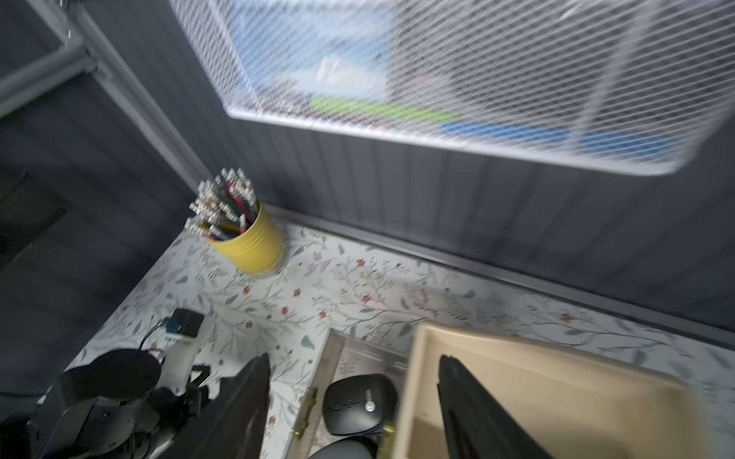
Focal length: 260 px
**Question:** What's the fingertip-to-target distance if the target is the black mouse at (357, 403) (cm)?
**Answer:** around 26.1 cm

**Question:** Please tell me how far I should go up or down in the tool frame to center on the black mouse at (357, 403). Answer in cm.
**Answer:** down 22.9 cm

